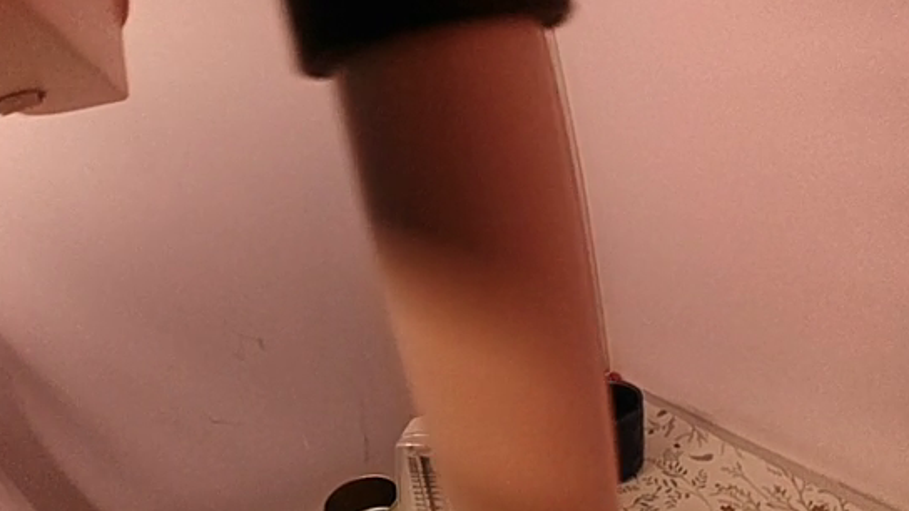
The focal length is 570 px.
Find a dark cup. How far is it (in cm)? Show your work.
Pixel: (627, 403)
Edges: (625, 383), (634, 475)
Span in the image = sqrt((634 - 625)^2 + (475 - 383)^2) = 92 px
Real span: about 10.0 cm
Depth = focal length * real span / span in the image = 570 * 10.0 / 92 = 62.0 cm
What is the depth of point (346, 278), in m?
0.664
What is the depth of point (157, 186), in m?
0.548
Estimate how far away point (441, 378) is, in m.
0.045
